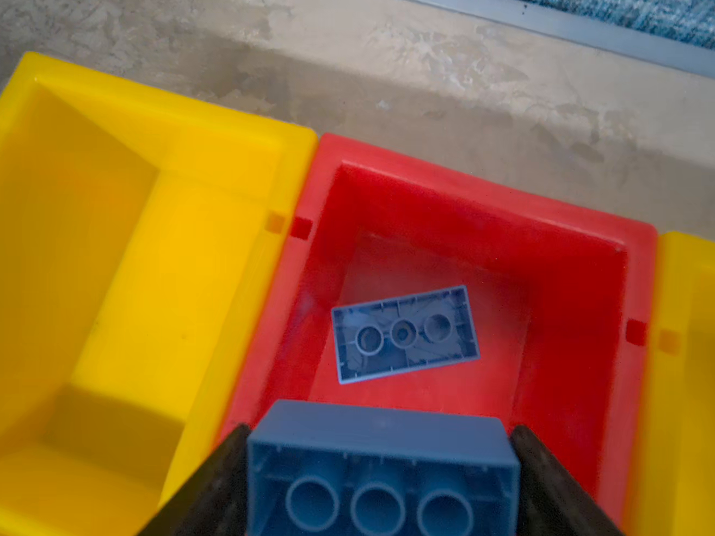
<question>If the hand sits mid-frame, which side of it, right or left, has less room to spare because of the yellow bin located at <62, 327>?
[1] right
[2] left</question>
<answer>[2]</answer>
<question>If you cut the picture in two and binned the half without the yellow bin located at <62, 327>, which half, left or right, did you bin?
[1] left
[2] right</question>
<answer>[2]</answer>
